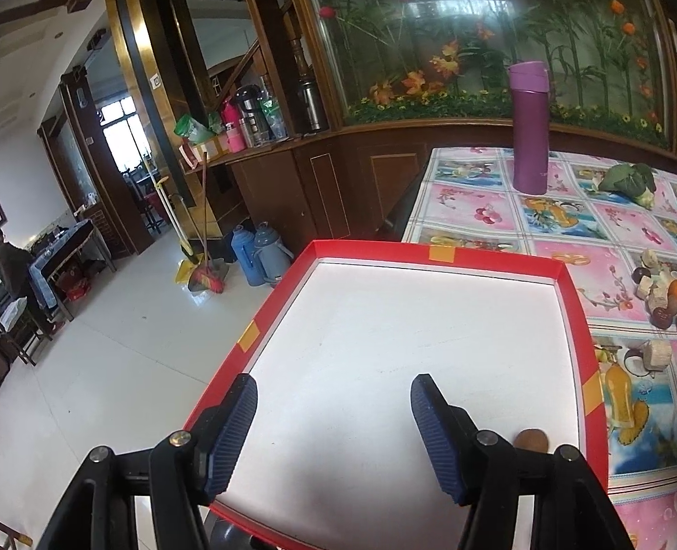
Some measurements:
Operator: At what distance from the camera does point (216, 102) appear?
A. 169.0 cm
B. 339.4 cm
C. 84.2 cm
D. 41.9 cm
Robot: A
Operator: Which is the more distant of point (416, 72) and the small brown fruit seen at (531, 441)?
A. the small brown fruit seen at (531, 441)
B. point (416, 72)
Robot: B
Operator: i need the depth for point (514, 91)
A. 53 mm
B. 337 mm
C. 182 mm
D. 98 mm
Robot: B
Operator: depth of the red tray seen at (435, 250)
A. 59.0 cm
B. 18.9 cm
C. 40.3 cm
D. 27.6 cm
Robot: D
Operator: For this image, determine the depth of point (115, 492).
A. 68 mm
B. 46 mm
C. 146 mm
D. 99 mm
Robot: B
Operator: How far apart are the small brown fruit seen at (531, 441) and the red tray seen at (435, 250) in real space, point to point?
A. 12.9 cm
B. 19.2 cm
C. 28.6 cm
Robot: B
